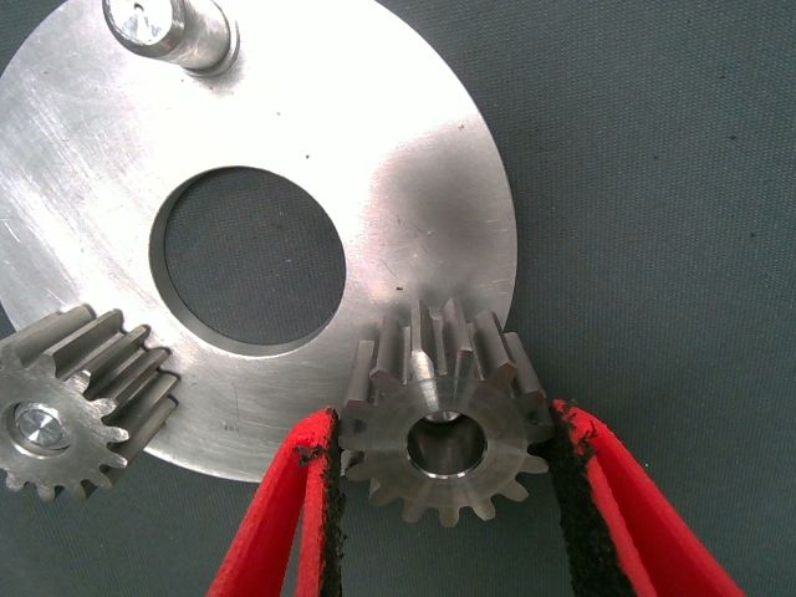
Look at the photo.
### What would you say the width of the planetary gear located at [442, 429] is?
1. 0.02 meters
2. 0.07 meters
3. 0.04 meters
3.

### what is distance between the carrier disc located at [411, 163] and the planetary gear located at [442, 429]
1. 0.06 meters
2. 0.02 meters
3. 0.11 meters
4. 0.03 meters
1.

